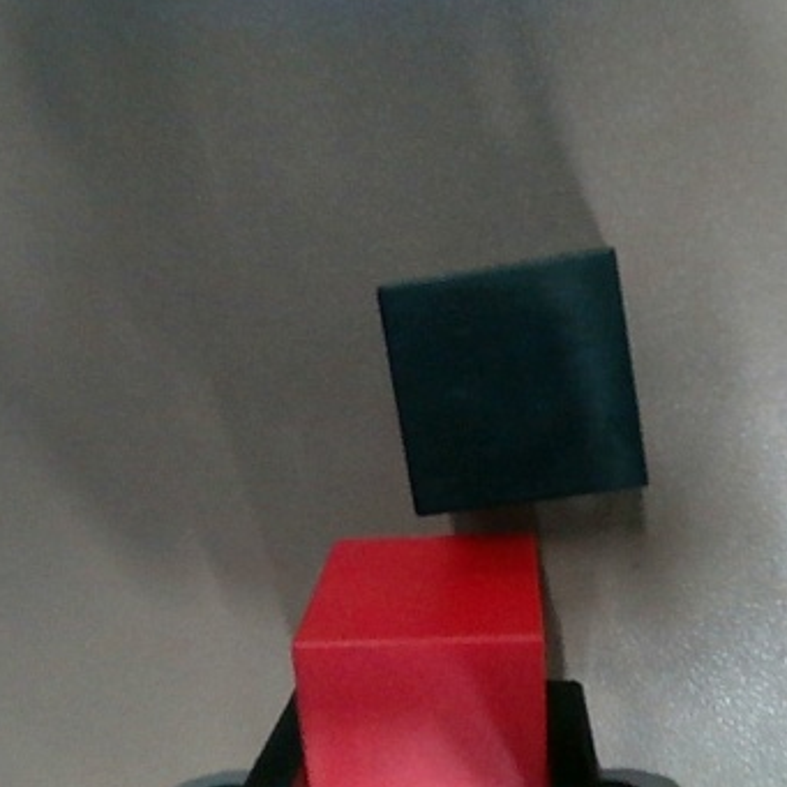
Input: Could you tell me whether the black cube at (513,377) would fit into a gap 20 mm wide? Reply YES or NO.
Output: NO
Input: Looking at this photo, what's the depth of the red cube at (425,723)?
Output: Somewhere near 130 mm.
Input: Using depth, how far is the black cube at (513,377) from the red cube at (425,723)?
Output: approx 53 mm
